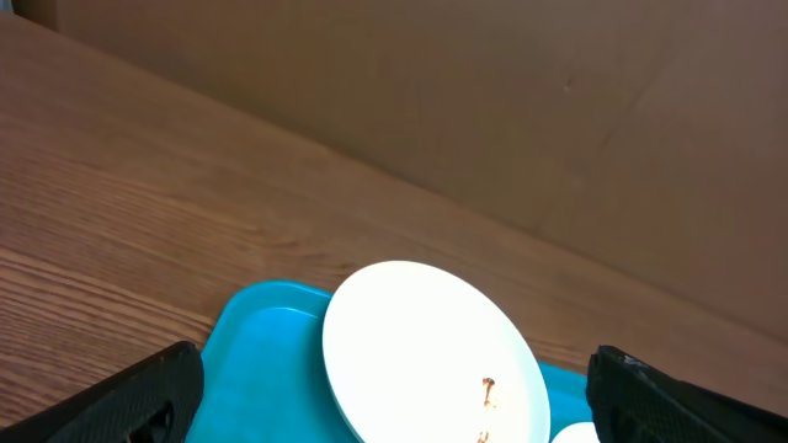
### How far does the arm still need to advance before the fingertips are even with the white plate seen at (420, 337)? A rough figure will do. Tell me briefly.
The white plate seen at (420, 337) is 19 centimetres ahead.

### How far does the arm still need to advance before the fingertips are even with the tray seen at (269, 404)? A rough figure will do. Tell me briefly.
The tray is 10 centimetres ahead.

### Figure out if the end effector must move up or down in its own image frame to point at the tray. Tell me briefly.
That's a move down.

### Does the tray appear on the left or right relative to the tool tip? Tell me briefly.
Left!

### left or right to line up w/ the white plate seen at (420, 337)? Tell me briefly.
Going by the photo, right.

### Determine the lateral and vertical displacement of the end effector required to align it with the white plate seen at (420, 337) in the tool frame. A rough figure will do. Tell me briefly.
Shift 2 centimetres to the right and 16 centimetres down.

